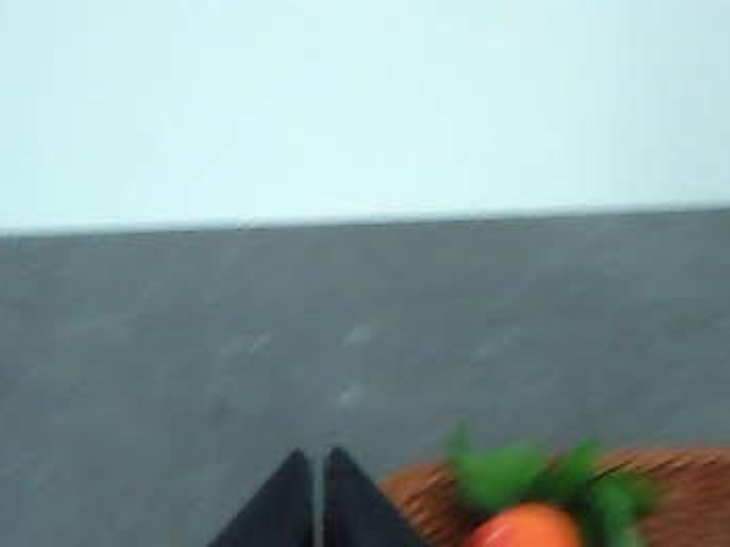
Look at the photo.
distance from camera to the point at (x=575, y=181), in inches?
That's 33.1 inches.
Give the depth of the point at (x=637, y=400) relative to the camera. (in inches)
Estimated at 22.5 inches.
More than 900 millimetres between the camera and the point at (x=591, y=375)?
nope
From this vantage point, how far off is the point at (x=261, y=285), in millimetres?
About 698 millimetres.
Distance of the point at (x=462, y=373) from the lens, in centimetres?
About 59.4 centimetres.
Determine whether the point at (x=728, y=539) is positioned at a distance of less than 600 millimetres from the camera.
yep
